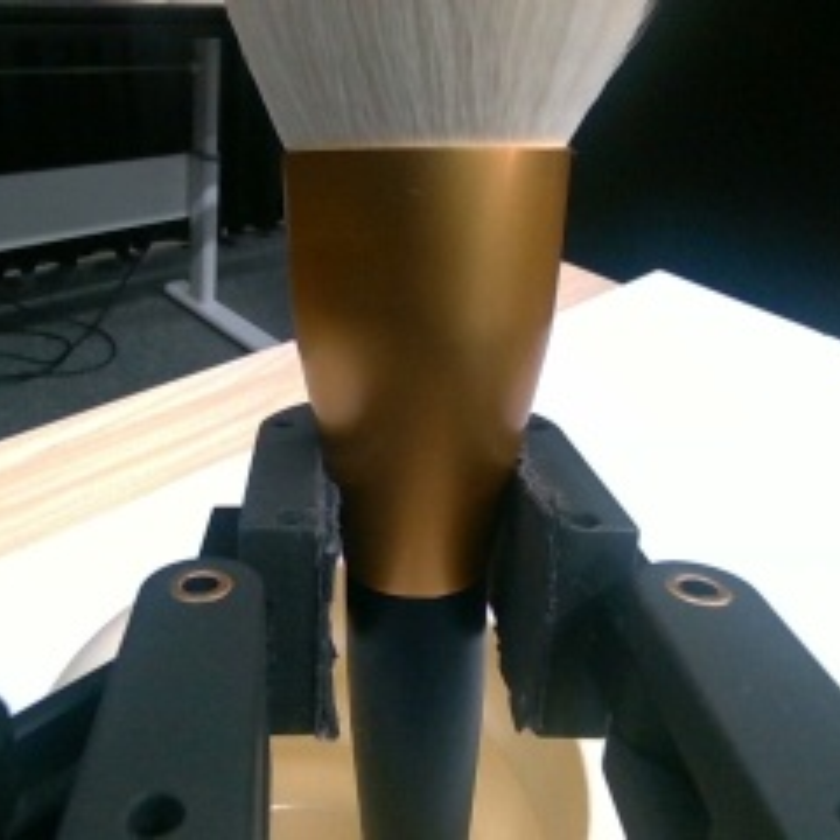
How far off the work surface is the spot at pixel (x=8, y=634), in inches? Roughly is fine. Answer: approx. 0 inches
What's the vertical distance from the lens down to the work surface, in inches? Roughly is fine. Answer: approx. 8 inches
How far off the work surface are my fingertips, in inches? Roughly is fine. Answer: approx. 5 inches
